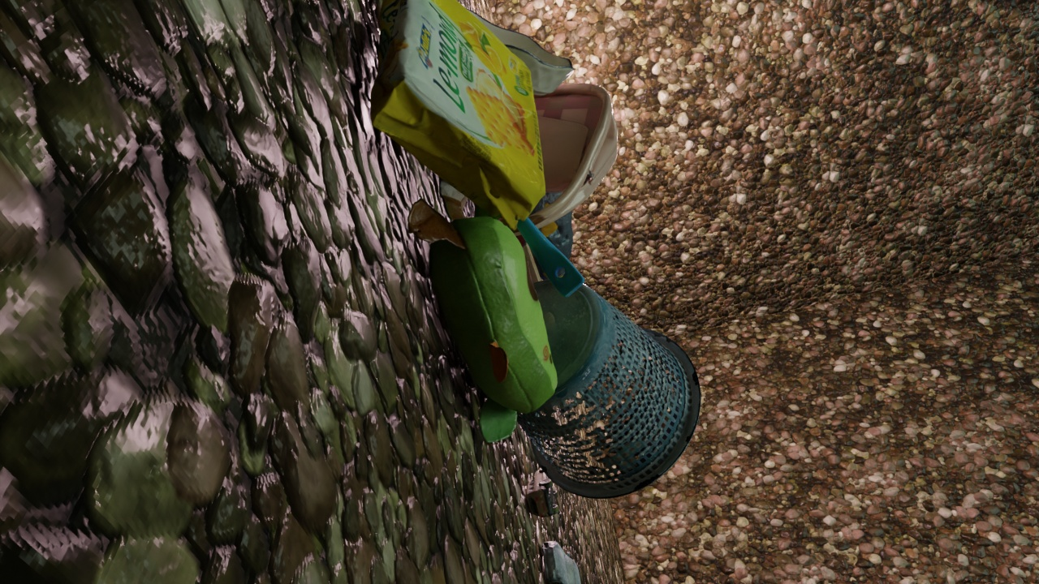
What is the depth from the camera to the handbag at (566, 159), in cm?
85.6
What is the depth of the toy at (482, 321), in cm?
66.9
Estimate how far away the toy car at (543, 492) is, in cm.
93.1
